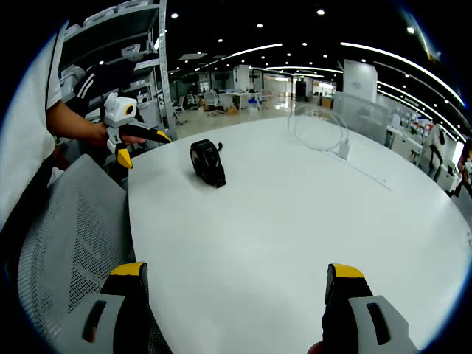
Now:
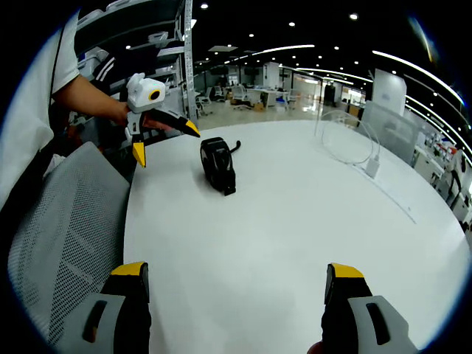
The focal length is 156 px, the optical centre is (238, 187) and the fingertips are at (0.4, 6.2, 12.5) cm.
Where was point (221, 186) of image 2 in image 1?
[213, 181]
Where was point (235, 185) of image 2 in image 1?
[225, 178]
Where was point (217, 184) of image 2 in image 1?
[209, 179]
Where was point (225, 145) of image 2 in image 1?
[212, 145]
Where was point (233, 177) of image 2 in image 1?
[222, 171]
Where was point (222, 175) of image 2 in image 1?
[213, 171]
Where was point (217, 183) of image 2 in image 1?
[209, 178]
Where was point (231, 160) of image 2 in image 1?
[219, 157]
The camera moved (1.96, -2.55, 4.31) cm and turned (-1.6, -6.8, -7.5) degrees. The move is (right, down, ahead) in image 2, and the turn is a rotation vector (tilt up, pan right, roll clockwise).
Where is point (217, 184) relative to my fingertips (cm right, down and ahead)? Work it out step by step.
Match in image 1: (209, 179)
Lens distortion: small
With the camera's turn undone = (209, 179) rotated by (1.6, 6.8, 7.5) degrees = (229, 172)
Parallax in x = 229 - 217 = 12 px
Pixels from centre = 229 - 238 = -9 px
Depth = (focal length × move right - pixels from centre × move ahead) / parallax = (156 × 1.96 - (-9) × 4.31) / 12 = (305.76 - (-38.79)) / 12 = 344.55 / 12 = 28.7 cm
Right of the camera = (x - centre x) × depth / focal length = (217 - 238) × 28.7 / 156 = -3.9 cm
Down from the camera = (y - centre y) × depth / focal length = (184 - 187) × 28.7 / 156 = -0.6 cm
Offset = (right, down, depth) - fingertips = (-3.9, -0.6, 28.7) - (0.4, 6.2, 12.5) = (-4.3, -6.8, 16.2) cm
Between the fingers? no
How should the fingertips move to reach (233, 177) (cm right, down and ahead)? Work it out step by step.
Match in image 1: (222, 171)
Lens distortion: small
With the camera's turn undone = (222, 171) rotated by (1.6, 6.8, 7.5) degrees = (243, 166)
Parallax in y = 166 - 177 = -11 px
Pixels from centre = 166 - 187 = -21 px
Depth = (focal length × move down - pixels from centre × move ahead) / parallax = (156 × (-2.55) - (-21) × 4.31) / (-11) = (-397.8 - (-90.51)) / (-11) = -307.29 / (-11) = 27.9 cm
Right of the camera = (x - centre x) × depth / focal length = (233 - 238) × 27.9 / 156 = -0.9 cm
Down from the camera = (y - centre y) × depth / focal length = (177 - 187) × 27.9 / 156 = -1.8 cm
Offset = (right, down, depth) - fingertips = (-0.9, -1.8, 27.9) - (0.4, 6.2, 12.5) = (-1.3, -8.0, 15.4) cm
Between the fingers? no
